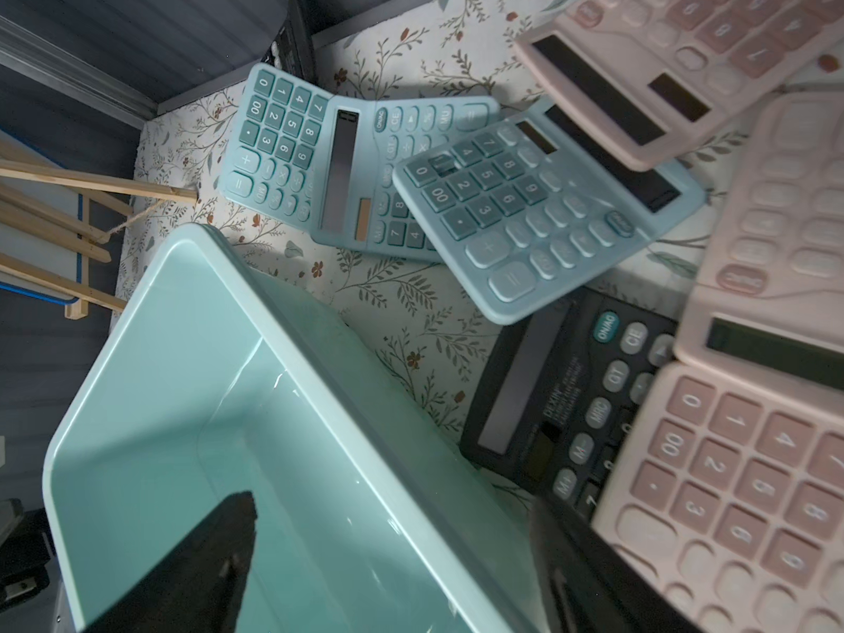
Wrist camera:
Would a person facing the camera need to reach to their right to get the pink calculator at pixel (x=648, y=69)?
no
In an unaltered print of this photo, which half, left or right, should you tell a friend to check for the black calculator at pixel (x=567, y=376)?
right
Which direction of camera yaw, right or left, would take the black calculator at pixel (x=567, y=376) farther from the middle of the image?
left
